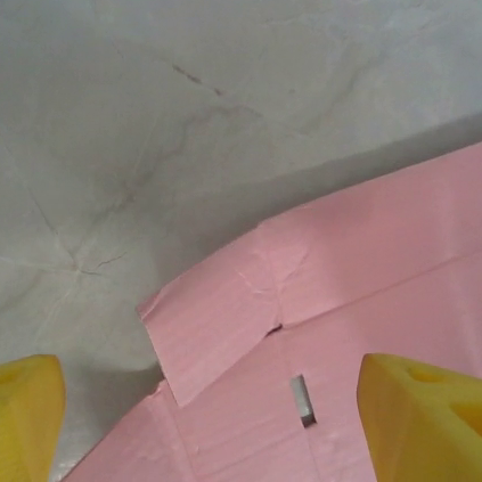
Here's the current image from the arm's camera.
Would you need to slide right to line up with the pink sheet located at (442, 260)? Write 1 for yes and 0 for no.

1

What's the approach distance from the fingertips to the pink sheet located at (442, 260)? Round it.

7 cm.

